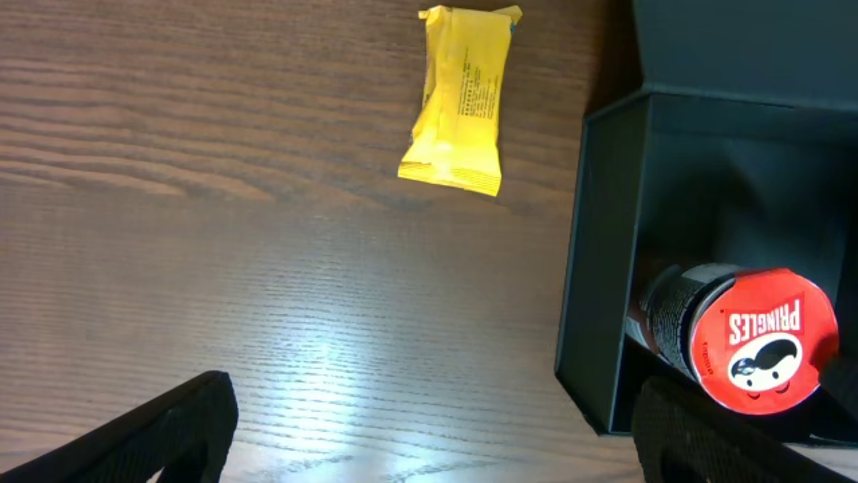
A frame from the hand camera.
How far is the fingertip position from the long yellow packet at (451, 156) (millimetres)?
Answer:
About 195 millimetres
